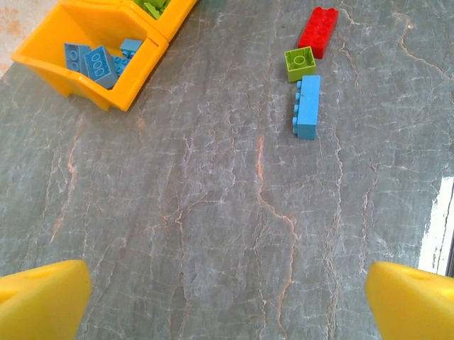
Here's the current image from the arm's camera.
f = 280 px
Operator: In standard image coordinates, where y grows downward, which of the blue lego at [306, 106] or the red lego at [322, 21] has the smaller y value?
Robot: The red lego.
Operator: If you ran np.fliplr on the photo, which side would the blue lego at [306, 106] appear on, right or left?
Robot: Left.
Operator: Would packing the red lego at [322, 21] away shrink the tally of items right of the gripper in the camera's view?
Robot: Yes.
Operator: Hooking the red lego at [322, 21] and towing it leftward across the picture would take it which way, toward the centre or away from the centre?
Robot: Toward the centre.
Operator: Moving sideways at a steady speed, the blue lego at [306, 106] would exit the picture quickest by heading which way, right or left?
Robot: Right.
